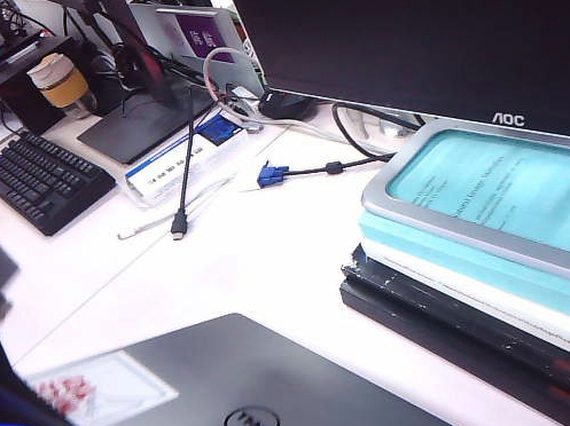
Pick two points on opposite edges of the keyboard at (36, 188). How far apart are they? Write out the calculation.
Real size ≈ 13.8 cm
Edges: (17, 212), (69, 151)
Apparent size = √((69 − 17)² + (212 − 151)²) = 80 px
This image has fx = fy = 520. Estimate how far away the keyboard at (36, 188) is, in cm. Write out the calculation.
Depth = focal length × real size ÷ apparent size = 520 × 13.8 ÷ 80 = 89.7 cm
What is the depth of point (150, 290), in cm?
64.6
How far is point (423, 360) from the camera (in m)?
0.466
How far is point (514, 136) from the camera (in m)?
0.480
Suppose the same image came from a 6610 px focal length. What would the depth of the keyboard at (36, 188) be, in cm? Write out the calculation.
Depth = focal length × real size ÷ apparent size = 6610 × 13.8 ÷ 80 = 1140.2 cm
